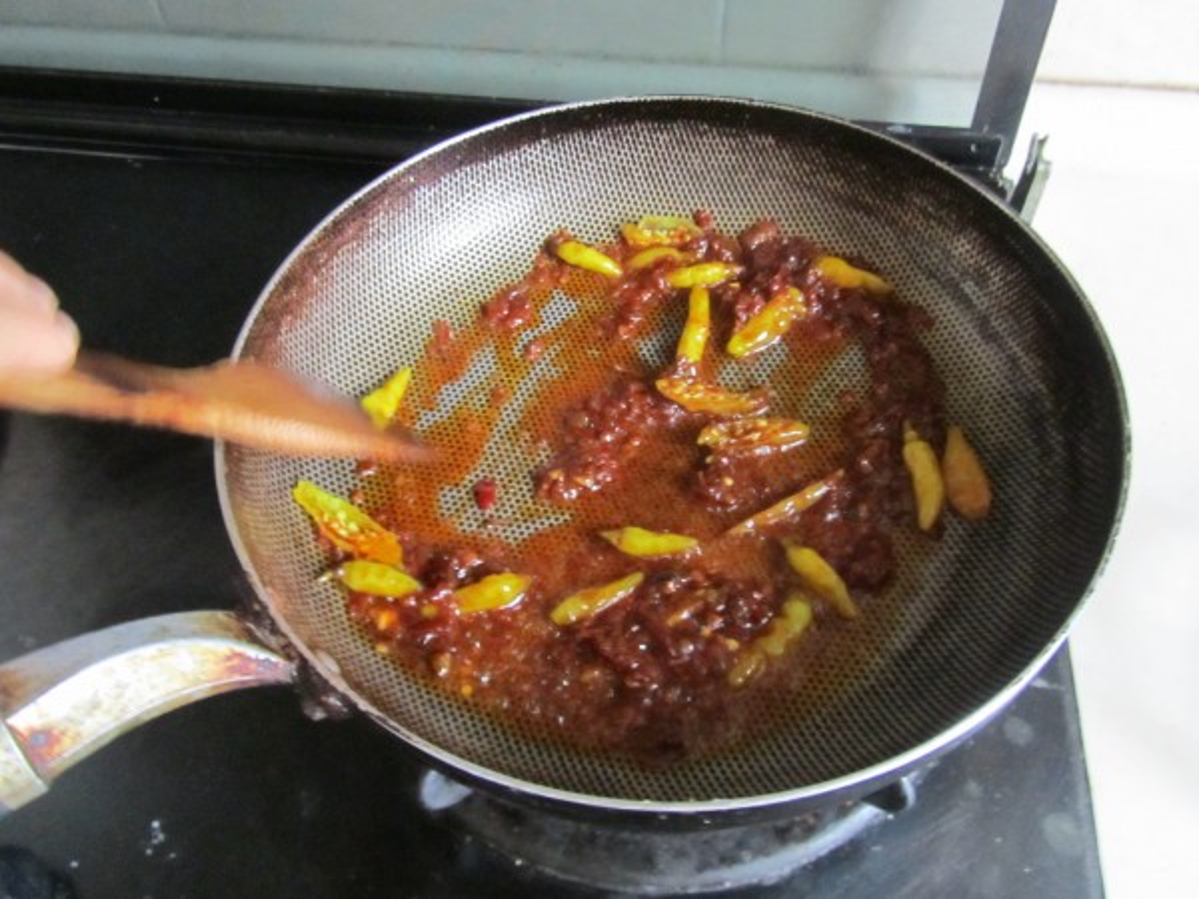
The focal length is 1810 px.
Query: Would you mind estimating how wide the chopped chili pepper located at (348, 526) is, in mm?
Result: 14 mm
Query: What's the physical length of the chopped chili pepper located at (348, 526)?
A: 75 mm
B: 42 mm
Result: B: 42 mm
